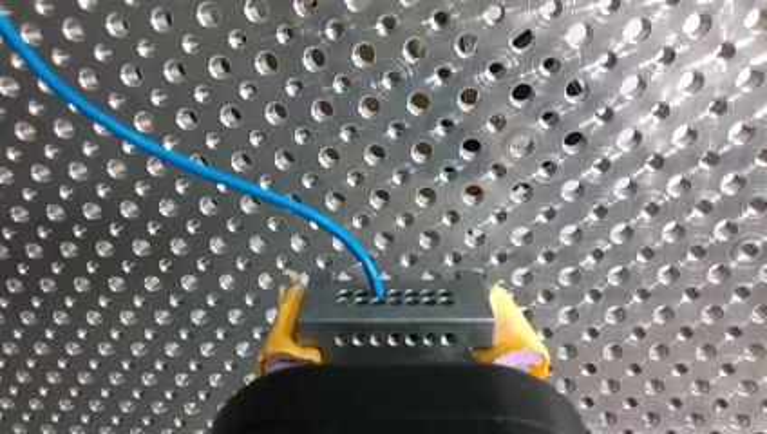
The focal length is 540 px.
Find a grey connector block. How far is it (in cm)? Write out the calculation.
Location: (422, 326)
Opposite edges: (299, 319), (492, 316)
Size in pixels = √((492 − 299)² + (319 − 316)²) = 193 px
Actual size ≈ 4.0 cm
Depth = focal length × actual size / size in pixels = 540 × 4.0 / 193 = 11.2 cm
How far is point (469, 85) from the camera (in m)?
0.21
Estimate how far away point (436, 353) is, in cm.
11.4
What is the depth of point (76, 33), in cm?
22.8
